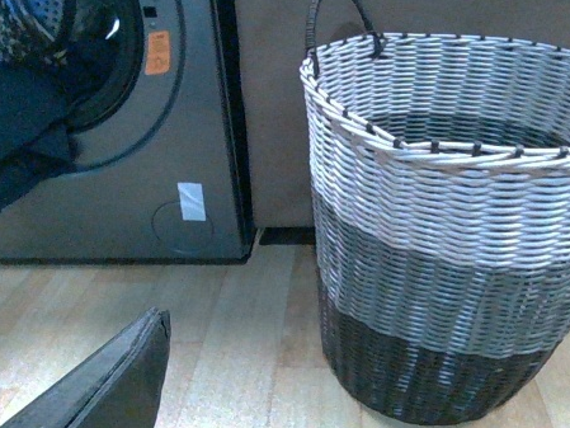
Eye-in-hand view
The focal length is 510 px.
**What is the distance between the camera and the surface at [414, 229]? Roughly is fine. Tell me briefly.**
Approximately 19 in.

**Depth estimate for the surface at [401, 272], please. Roughly is fine. Tell me briefly.**
21 in from the camera.

**How much is the distance from the surface at [130, 379] to the surface at [401, 272]? Roughly is fine. Tell me briefly.**
My estimate is 19 in.

**How far are the surface at [130, 294] and the surface at [497, 131] from each other? Roughly is fine. Tell me briefly.**
approx 27 in

